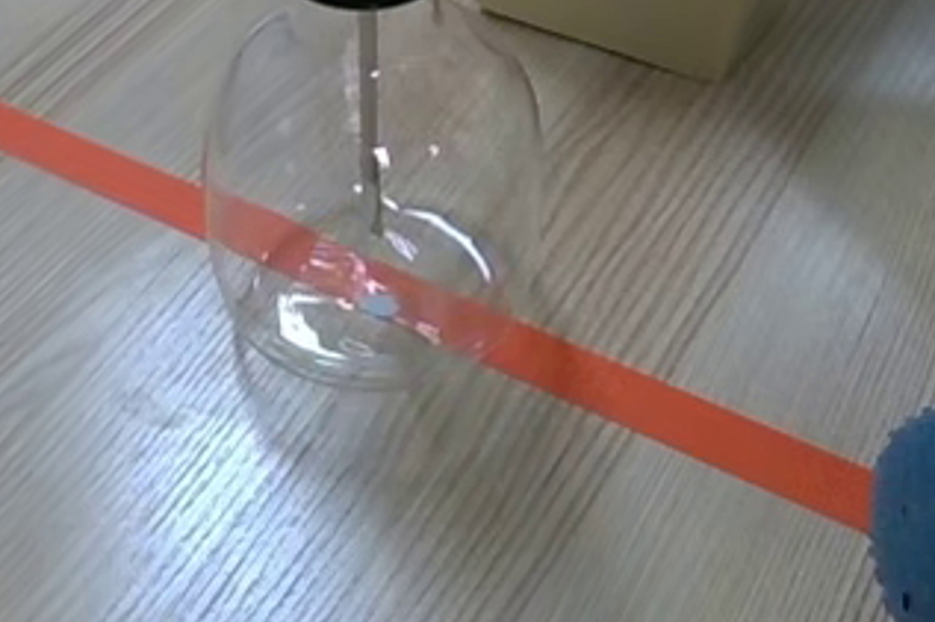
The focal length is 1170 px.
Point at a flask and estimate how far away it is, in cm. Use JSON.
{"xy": [370, 151], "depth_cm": 27.9}
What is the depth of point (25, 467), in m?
0.328
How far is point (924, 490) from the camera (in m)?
0.100
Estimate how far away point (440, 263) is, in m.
0.301
